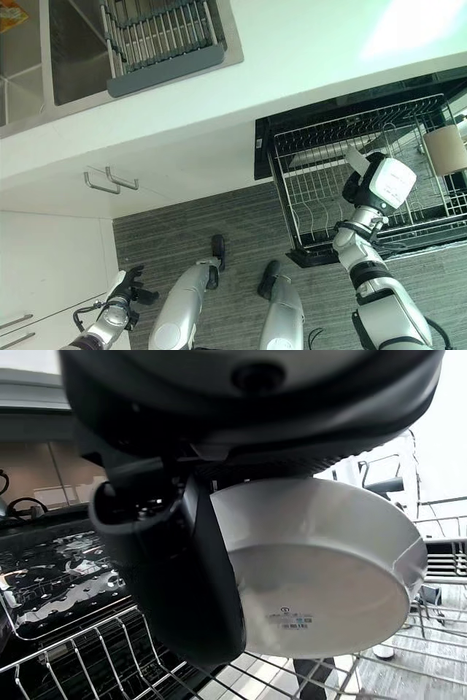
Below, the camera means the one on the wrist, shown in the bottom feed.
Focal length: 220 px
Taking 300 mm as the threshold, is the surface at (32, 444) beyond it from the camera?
No.

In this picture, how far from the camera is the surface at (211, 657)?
8.2 cm.

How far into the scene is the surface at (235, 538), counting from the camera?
9.9 cm.

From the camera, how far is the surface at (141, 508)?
6.1 cm.

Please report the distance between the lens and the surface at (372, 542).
10.2 cm.

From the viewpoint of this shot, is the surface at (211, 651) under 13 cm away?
Yes.

